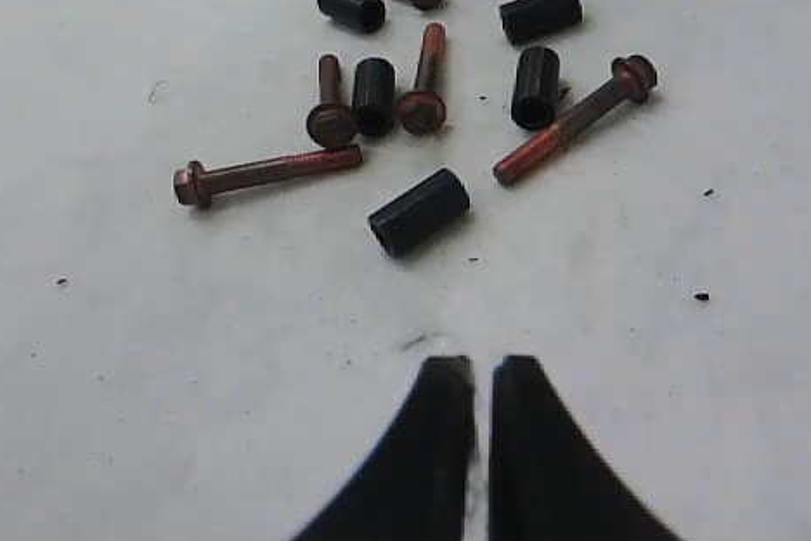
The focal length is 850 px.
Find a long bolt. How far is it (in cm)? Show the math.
Position in the image: (635, 75)
Edge pixels: (511, 185), (650, 62)
Span in the image = √((650 - 511)² + (185 - 62)²) = 186 px
Real span ≈ 7.4 cm
Distance = focal length · real span / span in the image = 850 · 7.4 / 186 = 33.8 cm
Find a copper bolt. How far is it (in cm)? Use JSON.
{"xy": [423, 110], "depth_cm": 34.3}
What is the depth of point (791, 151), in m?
0.304
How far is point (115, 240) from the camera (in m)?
0.348
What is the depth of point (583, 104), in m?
0.331
